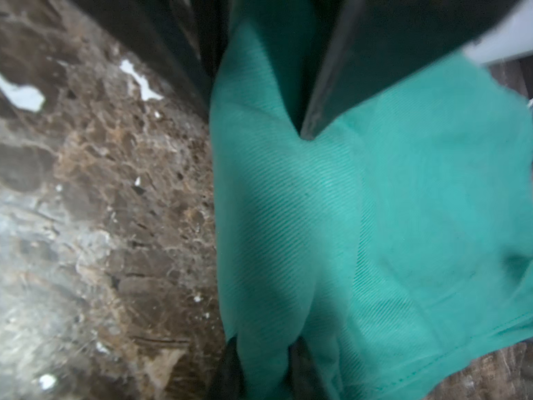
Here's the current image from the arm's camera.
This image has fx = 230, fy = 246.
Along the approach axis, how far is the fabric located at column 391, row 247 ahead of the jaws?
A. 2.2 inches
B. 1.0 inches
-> A. 2.2 inches
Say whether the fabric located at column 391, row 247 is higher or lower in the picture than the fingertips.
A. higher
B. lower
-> A. higher
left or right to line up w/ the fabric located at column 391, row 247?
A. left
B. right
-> B. right
